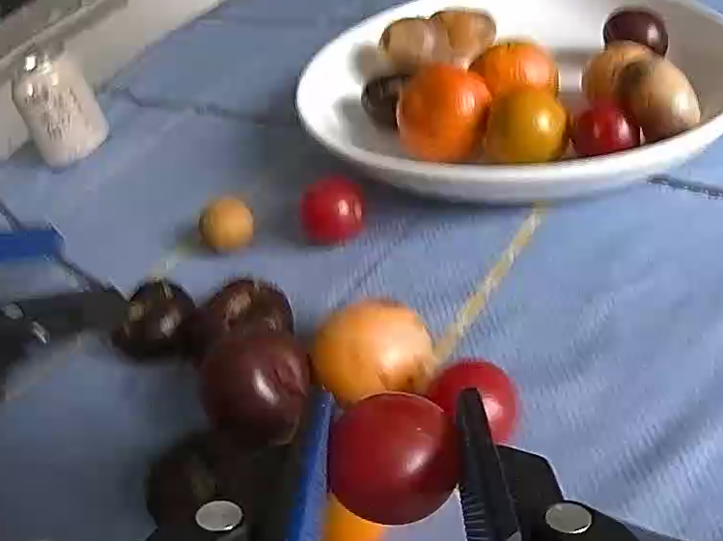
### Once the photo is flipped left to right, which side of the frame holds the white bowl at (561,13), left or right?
left

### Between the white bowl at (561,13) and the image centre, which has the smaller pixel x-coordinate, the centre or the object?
the centre

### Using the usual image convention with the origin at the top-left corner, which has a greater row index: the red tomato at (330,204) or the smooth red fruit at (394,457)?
the smooth red fruit

